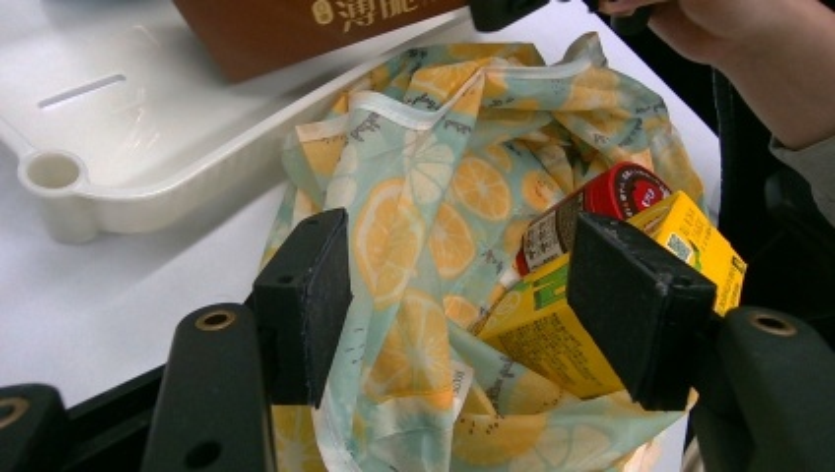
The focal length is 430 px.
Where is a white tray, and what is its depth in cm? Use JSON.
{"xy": [134, 134], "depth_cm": 18.4}
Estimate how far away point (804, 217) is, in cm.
37.8
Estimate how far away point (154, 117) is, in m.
0.191
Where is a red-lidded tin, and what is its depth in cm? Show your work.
Location: (621, 191)
Edge pixels: (521, 248), (653, 174)
Span in the image = sqrt((653 - 521)^2 + (248 - 174)^2) = 151 px
Physical span: about 8.0 cm
Depth = focal length * physical span / span in the image = 430 * 8.0 / 151 = 22.8 cm
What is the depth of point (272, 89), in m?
0.229
